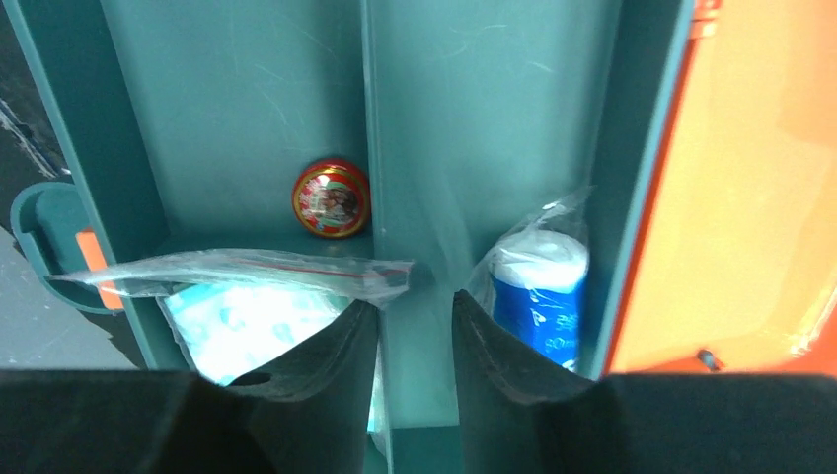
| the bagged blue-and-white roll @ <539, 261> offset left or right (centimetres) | right 4 |
